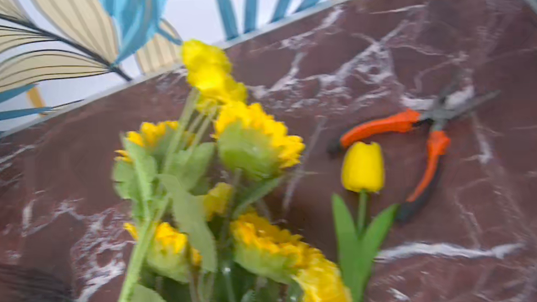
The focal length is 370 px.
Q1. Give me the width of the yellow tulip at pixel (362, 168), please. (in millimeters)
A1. About 38 mm.

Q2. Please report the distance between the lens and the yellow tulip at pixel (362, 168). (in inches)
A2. About 13.6 in.

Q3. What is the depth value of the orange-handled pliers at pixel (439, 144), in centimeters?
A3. About 34.3 cm.

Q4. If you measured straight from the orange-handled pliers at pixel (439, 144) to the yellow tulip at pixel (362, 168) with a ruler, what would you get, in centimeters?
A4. About 7.3 cm.

